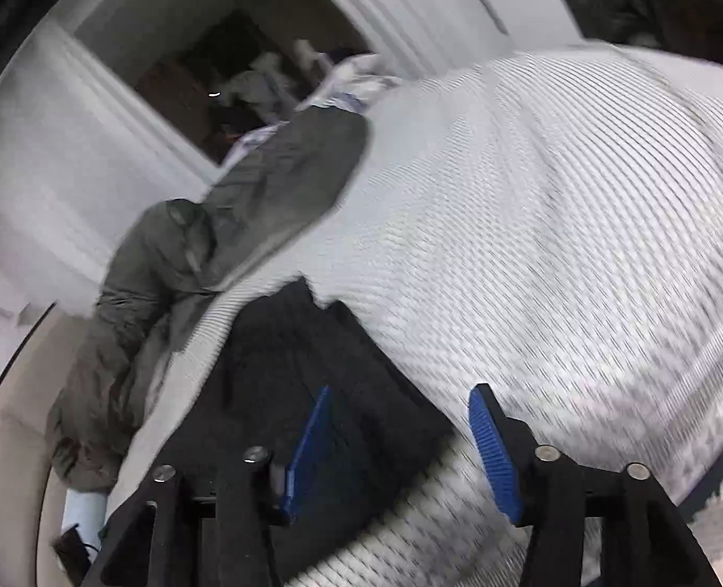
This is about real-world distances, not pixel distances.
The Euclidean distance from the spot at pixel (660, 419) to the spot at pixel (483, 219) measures 23.2 cm.
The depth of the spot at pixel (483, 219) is 29.1 cm.
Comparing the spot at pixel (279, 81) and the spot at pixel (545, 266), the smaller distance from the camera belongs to the spot at pixel (545, 266).
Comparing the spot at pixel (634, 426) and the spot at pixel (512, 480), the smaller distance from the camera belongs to the spot at pixel (512, 480).
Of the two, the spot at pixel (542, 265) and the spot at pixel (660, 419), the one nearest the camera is the spot at pixel (660, 419).
